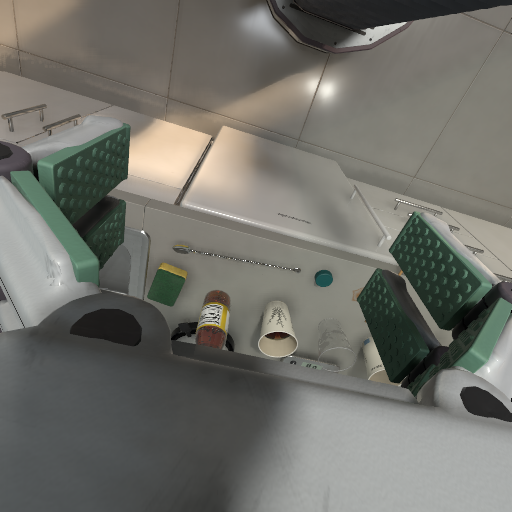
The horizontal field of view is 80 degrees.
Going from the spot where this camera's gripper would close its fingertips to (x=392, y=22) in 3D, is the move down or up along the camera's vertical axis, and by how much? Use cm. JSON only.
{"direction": "up", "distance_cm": 50.6}

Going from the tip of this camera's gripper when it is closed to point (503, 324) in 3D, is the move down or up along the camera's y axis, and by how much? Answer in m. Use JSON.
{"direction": "down", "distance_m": 0.028}

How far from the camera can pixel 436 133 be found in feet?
4.532

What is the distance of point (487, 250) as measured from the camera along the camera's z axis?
1.107 metres

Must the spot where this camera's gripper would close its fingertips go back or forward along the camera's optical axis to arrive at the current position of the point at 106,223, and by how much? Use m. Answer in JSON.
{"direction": "back", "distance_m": 0.019}

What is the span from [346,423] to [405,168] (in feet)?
5.457

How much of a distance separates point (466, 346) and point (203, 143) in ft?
3.908

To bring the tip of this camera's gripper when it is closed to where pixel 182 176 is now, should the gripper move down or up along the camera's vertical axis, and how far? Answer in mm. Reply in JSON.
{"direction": "up", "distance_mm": 209}

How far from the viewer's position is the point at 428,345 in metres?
0.109

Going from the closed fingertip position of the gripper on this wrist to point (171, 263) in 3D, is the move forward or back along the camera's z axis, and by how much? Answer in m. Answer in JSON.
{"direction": "forward", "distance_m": 0.565}

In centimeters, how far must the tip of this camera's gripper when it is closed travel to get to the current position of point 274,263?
56.1

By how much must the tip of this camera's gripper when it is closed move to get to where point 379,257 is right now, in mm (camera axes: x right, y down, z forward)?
(300, 16, 623)

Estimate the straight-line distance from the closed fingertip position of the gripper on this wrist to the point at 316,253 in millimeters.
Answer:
557

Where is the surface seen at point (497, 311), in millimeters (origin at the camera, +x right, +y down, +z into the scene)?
(59, 14, 75)

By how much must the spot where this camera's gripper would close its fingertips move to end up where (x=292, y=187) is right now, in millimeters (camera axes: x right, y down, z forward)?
(111, -201, 827)

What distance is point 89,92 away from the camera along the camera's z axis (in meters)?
1.318

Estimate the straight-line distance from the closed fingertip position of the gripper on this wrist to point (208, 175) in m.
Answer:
0.750

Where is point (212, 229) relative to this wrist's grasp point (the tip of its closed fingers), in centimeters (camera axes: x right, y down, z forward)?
(-9.4, -4.3, 51.3)

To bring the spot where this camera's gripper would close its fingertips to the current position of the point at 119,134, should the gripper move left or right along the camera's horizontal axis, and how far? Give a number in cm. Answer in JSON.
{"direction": "left", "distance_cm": 4.7}

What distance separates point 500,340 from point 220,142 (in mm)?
1152
